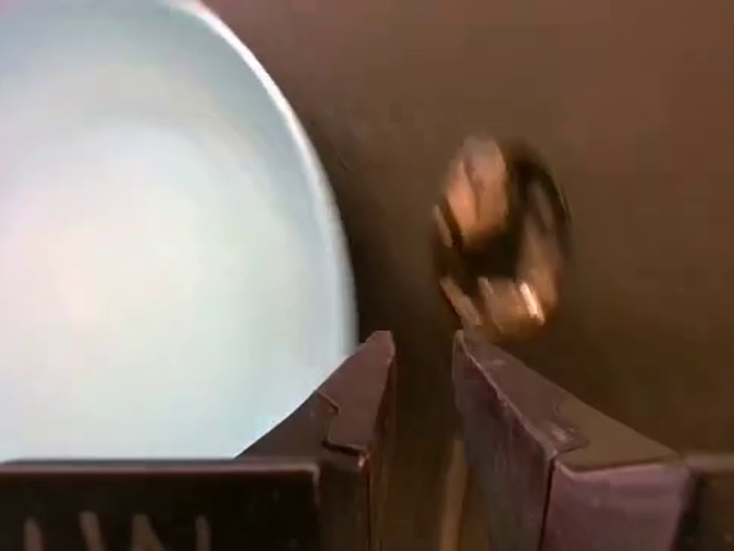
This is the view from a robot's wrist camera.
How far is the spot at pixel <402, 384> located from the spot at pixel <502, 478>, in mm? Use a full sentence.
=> As the crow flies, the spot at pixel <402, 384> to the spot at pixel <502, 478> is 101 millimetres.
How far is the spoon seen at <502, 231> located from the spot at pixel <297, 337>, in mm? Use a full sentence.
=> As the crow flies, the spoon seen at <502, 231> to the spot at pixel <297, 337> is 79 millimetres.
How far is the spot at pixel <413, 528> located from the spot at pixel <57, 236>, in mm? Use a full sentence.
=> As the crow flies, the spot at pixel <413, 528> to the spot at pixel <57, 236> is 191 millimetres.
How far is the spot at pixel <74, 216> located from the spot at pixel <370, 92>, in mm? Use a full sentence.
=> As the crow flies, the spot at pixel <74, 216> to the spot at pixel <370, 92> is 139 millimetres.
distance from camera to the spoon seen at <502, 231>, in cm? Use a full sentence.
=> Measured from the camera, the spoon seen at <502, 231> is 16.1 centimetres away.
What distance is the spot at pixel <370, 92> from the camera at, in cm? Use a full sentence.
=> The spot at pixel <370, 92> has a depth from the camera of 18.3 centimetres.
